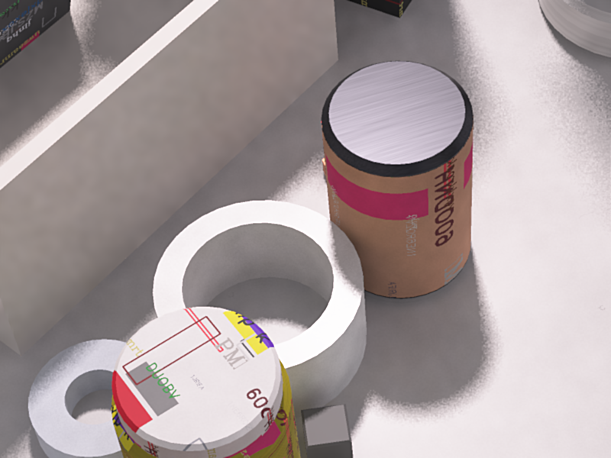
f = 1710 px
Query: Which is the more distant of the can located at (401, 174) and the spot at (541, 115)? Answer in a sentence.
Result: Depth comparison of the can located at (401, 174) and the spot at (541, 115): the farther is the spot at (541, 115).
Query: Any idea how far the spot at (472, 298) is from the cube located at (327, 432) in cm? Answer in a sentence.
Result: The vector from the spot at (472, 298) to the cube located at (327, 432) has a length of 12.0 cm.
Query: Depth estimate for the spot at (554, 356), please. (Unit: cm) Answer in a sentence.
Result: The z-distance from the camera to the spot at (554, 356) is 86.7 cm.
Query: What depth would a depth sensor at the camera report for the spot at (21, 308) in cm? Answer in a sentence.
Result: The spot at (21, 308) lies at roughly 86.6 cm from the camera.
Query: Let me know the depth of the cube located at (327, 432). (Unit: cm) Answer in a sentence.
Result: The distance from the camera to the cube located at (327, 432) is 82.3 cm.
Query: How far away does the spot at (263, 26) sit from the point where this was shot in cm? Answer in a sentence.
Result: From where the picture was taken, the spot at (263, 26) is about 91.5 cm away.
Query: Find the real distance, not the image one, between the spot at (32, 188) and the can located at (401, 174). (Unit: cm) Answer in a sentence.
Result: In the real scene, the spot at (32, 188) and the can located at (401, 174) are separated by 17.7 cm, point to point.
